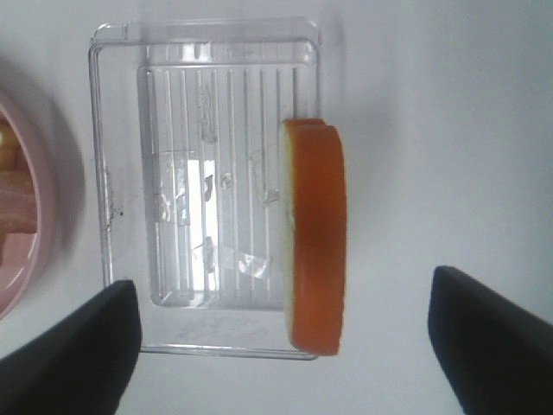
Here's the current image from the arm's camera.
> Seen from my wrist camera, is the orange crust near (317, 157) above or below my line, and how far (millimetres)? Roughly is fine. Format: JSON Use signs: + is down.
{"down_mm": -27}
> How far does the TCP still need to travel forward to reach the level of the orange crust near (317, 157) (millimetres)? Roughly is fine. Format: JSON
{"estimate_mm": 53}
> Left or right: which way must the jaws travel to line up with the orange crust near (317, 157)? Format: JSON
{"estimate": "right"}
